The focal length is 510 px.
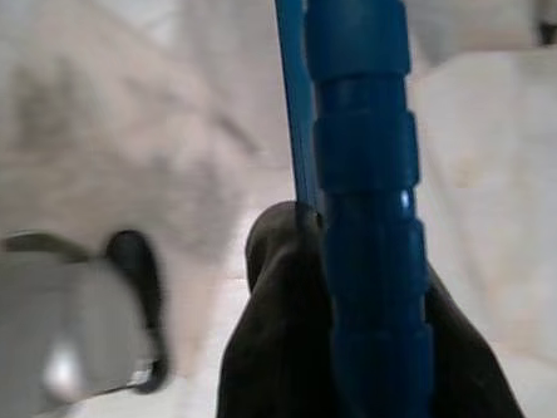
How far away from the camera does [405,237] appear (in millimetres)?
60

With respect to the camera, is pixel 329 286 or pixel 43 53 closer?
pixel 329 286

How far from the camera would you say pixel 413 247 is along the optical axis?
6.0cm

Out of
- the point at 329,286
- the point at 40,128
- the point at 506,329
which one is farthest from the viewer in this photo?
the point at 506,329

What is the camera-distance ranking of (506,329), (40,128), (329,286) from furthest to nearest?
(506,329), (40,128), (329,286)

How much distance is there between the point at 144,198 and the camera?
61.1 centimetres

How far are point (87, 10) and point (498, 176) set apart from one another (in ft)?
1.850

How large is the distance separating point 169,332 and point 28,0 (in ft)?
1.432

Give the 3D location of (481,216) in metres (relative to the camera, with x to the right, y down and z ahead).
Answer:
(0.265, 0.010, 0.683)

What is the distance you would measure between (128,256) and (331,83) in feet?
1.835

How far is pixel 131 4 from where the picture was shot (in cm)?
60.9

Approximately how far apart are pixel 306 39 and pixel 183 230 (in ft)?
1.874

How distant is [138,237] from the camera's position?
601 mm

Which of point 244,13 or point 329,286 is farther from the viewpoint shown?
point 244,13

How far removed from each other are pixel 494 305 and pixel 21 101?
652mm

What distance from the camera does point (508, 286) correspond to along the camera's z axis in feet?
2.270

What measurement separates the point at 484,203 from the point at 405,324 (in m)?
0.675

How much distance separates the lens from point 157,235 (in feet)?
2.010

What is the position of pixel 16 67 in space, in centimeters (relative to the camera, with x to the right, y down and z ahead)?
(-31.4, -17.0, 59.0)

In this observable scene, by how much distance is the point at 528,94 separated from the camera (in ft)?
2.282

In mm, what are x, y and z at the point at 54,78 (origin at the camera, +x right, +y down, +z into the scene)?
(-269, -157, 596)

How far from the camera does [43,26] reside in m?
0.595
